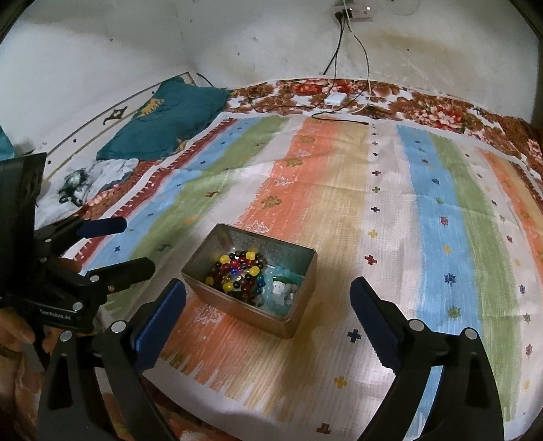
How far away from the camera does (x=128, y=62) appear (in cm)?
70.7

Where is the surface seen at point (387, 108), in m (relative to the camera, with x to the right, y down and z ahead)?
(0.459, -0.449, 0.694)

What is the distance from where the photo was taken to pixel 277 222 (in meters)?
0.373

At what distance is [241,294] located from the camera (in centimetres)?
27.7

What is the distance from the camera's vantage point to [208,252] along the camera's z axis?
0.935ft

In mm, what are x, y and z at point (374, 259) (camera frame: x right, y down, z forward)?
(148, 56, 284)

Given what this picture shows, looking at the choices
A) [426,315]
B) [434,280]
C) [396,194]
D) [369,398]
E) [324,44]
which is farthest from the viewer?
[324,44]

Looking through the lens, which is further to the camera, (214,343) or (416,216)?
(416,216)

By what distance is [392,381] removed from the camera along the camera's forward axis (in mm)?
157

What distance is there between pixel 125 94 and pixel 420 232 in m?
1.229

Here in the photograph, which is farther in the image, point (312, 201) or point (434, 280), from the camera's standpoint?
point (312, 201)

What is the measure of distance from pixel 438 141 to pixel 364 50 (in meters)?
0.581

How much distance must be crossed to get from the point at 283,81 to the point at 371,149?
2.417ft

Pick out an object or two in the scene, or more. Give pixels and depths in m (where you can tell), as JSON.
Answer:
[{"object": "open metal tin", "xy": [300, 254], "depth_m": 0.258}, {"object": "multicoloured bead bracelet", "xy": [236, 272]}, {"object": "teal cushion", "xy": [166, 123], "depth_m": 0.706}, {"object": "pale turquoise bead bracelet", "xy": [281, 290]}]

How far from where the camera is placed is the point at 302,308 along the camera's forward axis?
232 mm

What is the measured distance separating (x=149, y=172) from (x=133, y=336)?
649mm

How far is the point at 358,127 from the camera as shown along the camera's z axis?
0.613 metres

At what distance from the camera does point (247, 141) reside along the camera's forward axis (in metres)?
0.642
